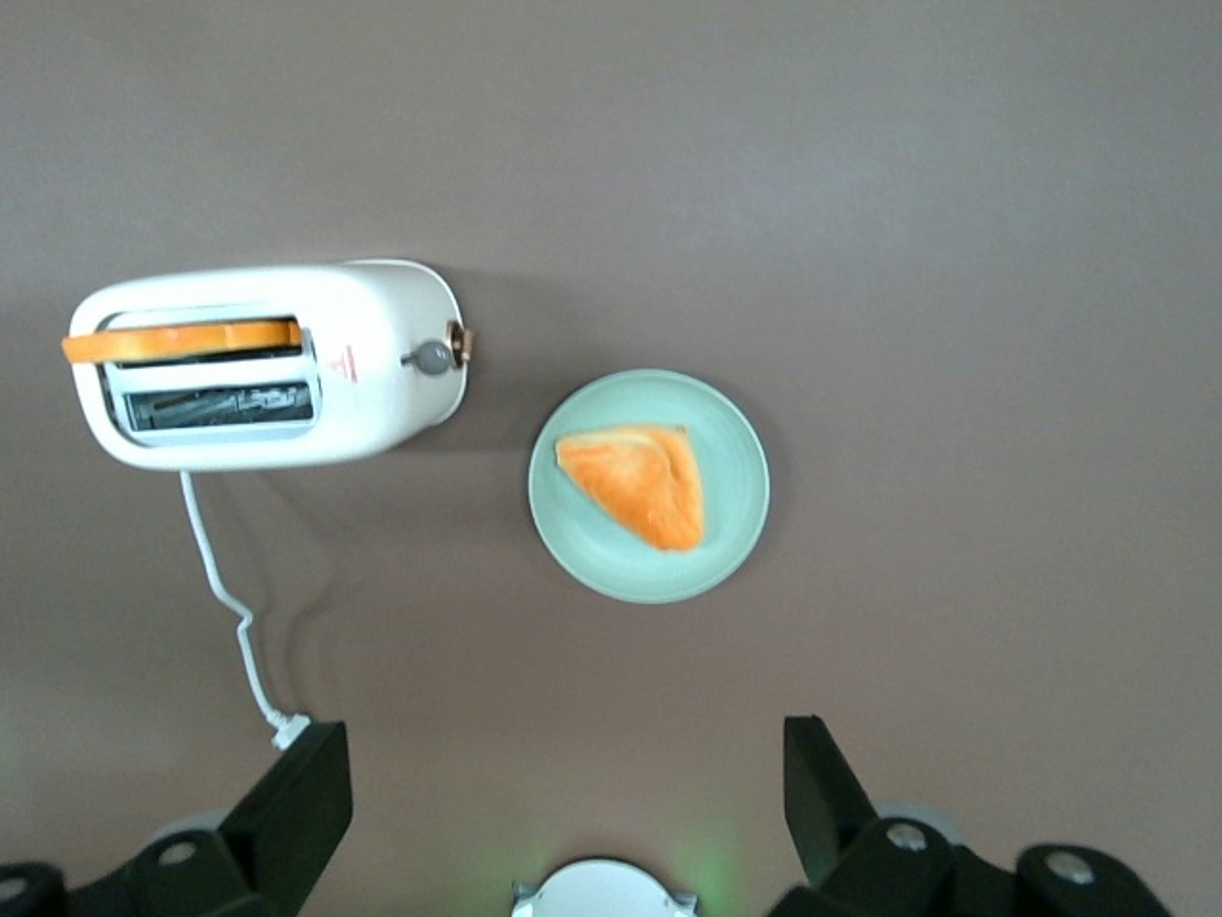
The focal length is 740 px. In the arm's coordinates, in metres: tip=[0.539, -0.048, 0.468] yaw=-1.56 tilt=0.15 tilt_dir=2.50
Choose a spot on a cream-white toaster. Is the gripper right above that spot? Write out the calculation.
Cream-white toaster: pixel (270, 369)
Spot straight below the gripper: (660, 387)
Offset right in the picture ≈ -0.240 m
Offset up in the picture ≈ 0.036 m
Picture right, in the arm's axes = (cos(yaw), sin(yaw)) = (cos(-1.56), sin(-1.56)) = (0.011, -1.000)
Picture up, in the arm's axes = (-sin(yaw), cos(yaw)) = (1.000, 0.011)
Move = offset right × picture right + offset up × picture up = -0.240 × (0.011, -1.000) + 0.036 × (1.000, 0.011) = (0.033, 0.240) m
Target = tip + move = (0.539, -0.048) + (0.033, 0.240) = (0.572, 0.192) m
Distance to move = √(0.033² + 0.240²) = 0.242 m
Lined up (within 0.02 m)? 0.242 ≥ 0.02, so no
